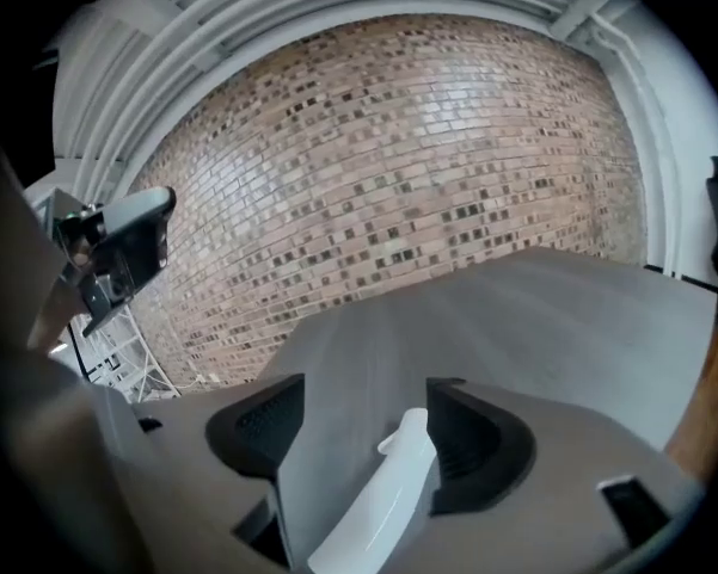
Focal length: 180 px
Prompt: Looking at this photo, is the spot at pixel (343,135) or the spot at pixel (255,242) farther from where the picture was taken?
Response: spot at pixel (255,242)

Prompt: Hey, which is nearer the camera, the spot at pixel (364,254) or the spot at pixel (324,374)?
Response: spot at pixel (324,374)

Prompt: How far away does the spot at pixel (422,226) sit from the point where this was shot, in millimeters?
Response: 778

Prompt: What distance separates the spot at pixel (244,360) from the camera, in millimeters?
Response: 1137

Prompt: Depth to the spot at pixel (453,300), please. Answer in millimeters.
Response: 502

